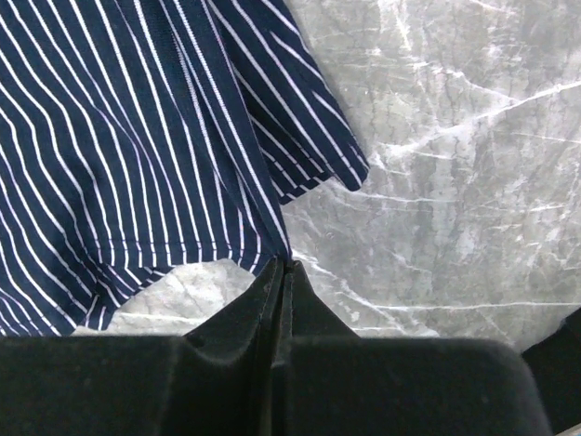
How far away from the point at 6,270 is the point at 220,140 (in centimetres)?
11.1

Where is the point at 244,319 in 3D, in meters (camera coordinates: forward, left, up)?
(0.087, 0.010, -0.022)

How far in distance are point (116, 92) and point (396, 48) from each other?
102 millimetres

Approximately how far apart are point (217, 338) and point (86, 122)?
116mm

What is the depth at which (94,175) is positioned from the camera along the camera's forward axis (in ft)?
0.54

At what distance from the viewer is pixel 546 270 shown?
0.749 feet

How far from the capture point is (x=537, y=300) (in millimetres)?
246

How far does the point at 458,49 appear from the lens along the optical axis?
14.7 cm

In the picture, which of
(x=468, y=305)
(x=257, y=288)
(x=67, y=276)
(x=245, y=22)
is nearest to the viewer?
(x=257, y=288)

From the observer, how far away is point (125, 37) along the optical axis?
13.4 centimetres

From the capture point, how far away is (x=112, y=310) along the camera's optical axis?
203 millimetres

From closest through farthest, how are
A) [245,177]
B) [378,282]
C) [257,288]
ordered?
1. [257,288]
2. [245,177]
3. [378,282]

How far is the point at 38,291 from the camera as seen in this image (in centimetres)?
17.9

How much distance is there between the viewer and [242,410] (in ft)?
0.19

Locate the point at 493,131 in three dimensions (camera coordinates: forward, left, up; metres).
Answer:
(0.169, -0.087, 0.037)

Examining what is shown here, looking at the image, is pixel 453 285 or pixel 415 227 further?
pixel 453 285

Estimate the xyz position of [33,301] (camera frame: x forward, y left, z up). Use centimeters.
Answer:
(18.1, 11.4, -3.7)

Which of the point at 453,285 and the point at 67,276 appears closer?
the point at 67,276

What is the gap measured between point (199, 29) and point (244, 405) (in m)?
0.12

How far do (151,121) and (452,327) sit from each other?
0.22 m

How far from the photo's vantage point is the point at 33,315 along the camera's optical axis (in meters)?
0.18

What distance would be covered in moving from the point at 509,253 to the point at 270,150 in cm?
14.7

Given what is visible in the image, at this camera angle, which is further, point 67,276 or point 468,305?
point 468,305
